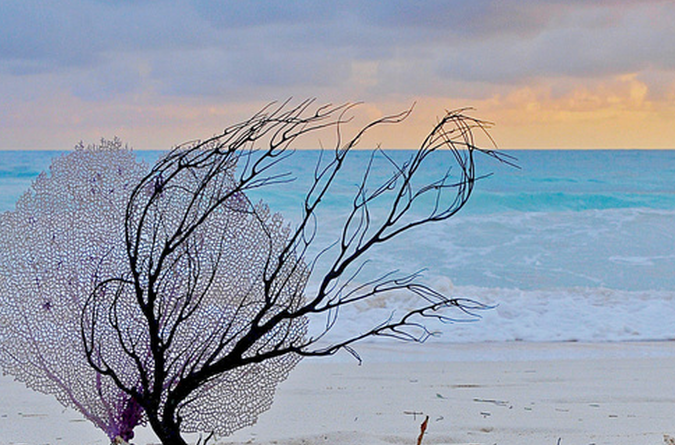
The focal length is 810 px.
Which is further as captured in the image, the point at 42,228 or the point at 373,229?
the point at 373,229

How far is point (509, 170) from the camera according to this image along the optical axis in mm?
41236

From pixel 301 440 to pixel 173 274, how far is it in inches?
43.0

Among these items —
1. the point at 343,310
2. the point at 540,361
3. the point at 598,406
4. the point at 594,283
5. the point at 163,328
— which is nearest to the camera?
the point at 163,328

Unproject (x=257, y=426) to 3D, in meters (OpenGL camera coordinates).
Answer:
(-0.43, -1.11, -4.50)

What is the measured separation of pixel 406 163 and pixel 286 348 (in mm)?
889

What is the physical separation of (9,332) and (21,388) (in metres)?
2.43

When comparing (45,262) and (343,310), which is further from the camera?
(343,310)

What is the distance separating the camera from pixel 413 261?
1434cm

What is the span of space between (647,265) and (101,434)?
37.3 feet

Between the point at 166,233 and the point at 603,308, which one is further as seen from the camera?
the point at 603,308

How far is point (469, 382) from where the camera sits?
19.6ft

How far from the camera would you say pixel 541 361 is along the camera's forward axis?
6.90m

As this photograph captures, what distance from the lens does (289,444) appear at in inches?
151

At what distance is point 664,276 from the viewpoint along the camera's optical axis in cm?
1247

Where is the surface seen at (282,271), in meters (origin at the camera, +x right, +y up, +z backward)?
(-0.22, -0.20, -3.40)

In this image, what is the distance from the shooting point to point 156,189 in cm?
316

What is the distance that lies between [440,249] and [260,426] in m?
11.5

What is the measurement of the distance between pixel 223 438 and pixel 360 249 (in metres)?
1.74

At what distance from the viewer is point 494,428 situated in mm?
4227

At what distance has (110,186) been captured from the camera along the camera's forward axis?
355cm

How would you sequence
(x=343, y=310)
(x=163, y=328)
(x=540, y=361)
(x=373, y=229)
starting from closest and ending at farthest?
1. (x=163, y=328)
2. (x=540, y=361)
3. (x=343, y=310)
4. (x=373, y=229)

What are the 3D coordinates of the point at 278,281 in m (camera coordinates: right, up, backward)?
(-0.24, -0.24, -3.41)
